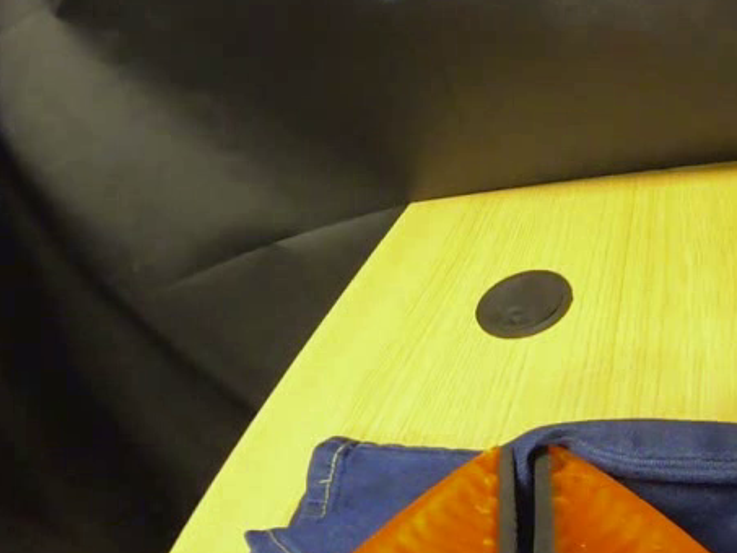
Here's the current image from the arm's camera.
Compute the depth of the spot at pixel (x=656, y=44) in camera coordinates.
22.6cm
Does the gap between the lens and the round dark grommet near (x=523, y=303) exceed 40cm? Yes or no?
no
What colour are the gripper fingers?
Orange, with dark grey tips
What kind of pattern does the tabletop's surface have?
Wood grain
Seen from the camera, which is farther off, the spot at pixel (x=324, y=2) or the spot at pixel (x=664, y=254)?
the spot at pixel (x=324, y=2)
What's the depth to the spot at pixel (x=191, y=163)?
44.2cm
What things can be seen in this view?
Table, round disc, folded fabric, gripper fingers, dark backdrop
